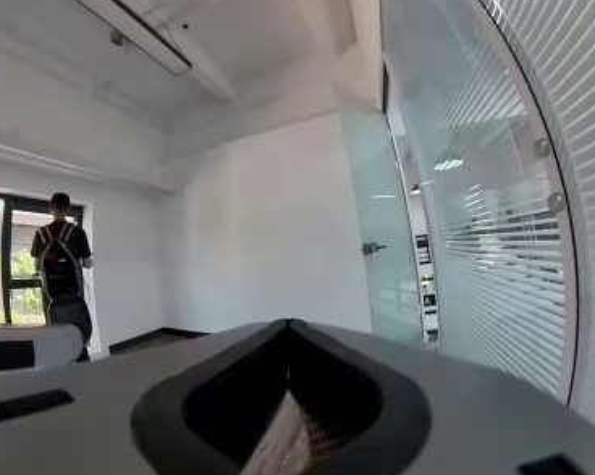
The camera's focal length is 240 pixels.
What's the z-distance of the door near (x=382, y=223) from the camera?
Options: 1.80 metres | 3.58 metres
1.80 metres
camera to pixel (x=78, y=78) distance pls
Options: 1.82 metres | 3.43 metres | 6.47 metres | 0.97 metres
1.82 metres
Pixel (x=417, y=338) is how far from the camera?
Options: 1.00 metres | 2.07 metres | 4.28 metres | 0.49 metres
2.07 metres
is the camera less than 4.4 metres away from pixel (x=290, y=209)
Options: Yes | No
Yes
